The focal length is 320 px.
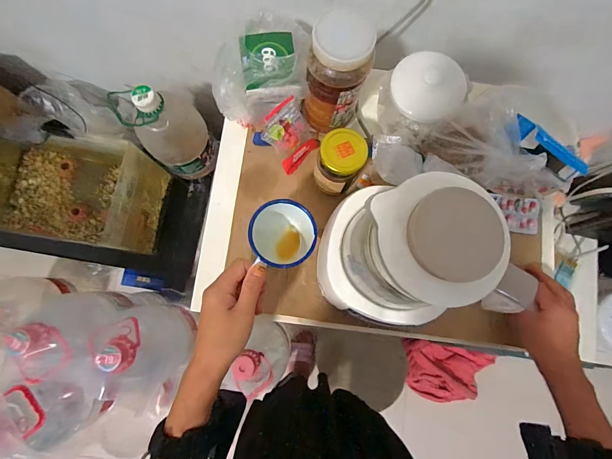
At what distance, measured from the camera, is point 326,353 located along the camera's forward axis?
3.509 feet

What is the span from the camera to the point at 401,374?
100.9 centimetres

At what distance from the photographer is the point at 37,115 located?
87.3 cm

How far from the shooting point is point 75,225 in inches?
32.73

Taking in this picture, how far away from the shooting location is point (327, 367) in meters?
1.054

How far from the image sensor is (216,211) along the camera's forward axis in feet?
1.583

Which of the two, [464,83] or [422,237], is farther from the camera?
[464,83]

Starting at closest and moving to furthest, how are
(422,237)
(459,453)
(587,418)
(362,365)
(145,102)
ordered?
(422,237) → (587,418) → (145,102) → (362,365) → (459,453)

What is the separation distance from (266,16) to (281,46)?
7.2 centimetres

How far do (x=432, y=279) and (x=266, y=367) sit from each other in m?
0.779

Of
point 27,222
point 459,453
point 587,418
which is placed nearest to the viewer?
point 587,418

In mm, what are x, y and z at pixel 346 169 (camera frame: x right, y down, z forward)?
(51, -75, 398)

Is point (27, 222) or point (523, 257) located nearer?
point (523, 257)

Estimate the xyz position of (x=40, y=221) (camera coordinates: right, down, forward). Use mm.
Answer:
(-684, -21, 831)

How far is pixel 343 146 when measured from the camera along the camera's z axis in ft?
1.292

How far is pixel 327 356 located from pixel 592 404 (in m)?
0.786

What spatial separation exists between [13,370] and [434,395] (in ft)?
4.086

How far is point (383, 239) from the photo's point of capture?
26.7 cm

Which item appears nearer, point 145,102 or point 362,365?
point 145,102

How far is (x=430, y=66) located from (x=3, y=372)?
0.871 meters

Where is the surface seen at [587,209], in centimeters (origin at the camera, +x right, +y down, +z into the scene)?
(86.7, -6.1, 99.3)

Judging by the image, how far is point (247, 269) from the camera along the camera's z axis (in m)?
0.361

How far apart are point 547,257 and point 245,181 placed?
0.476 m
